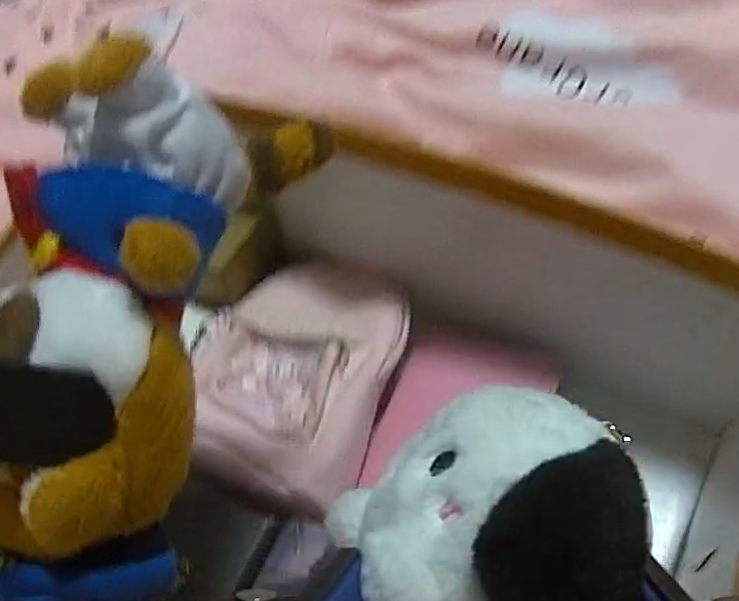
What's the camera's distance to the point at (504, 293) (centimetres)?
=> 30.2 centimetres
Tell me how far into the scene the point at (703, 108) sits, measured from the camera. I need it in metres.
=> 0.430 metres
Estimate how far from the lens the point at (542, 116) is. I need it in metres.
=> 0.426 metres
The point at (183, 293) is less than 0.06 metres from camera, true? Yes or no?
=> no
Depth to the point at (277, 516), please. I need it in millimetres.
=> 273 millimetres
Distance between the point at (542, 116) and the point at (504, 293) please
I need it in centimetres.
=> 17.2 centimetres
